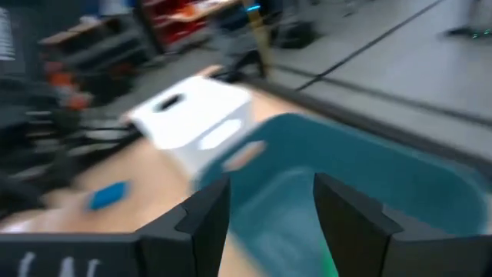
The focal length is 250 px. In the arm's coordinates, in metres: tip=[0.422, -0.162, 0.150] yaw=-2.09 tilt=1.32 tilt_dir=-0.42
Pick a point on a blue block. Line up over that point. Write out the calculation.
Blue block: at (108, 195)
Spot straight below the gripper: below the picture
Error right in the picture: about -0.291 m
Error up in the picture: about 0.184 m
Picture right, in the arm's axes = (cos(yaw), sin(yaw)) = (cos(-2.09), sin(-2.09)) = (-0.496, -0.868)
Picture up, in the arm's axes = (-sin(yaw), cos(yaw)) = (0.868, -0.496)
Move = error right * picture right + error up * picture up = -0.291 * (-0.496, -0.868) + 0.184 * (0.868, -0.496) = (0.304, 0.161) m
New position = tip + move = (0.422, -0.162) + (0.304, 0.161) = (0.726, -0.001) m
Length of the move = sqrt(0.304^2 + 0.161^2) = 0.344 m
Lined up already (within 0.02 m)? 0.344 >= 0.02, so no
